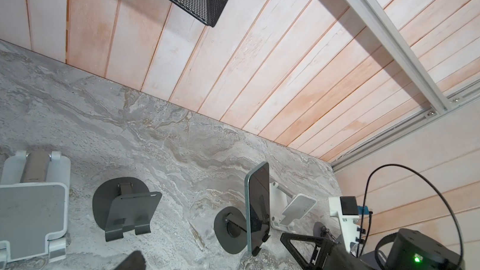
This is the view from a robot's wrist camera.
**Question:** Splitting the photo down the middle, which half would be wrong to throw away if the black stand located at (124, 203) is needed, left or right?
1. right
2. left
**Answer:** 2

**Question:** Because of the black stand located at (124, 203), which side of the frame is the safe lane, left or right?
1. right
2. left
**Answer:** 1

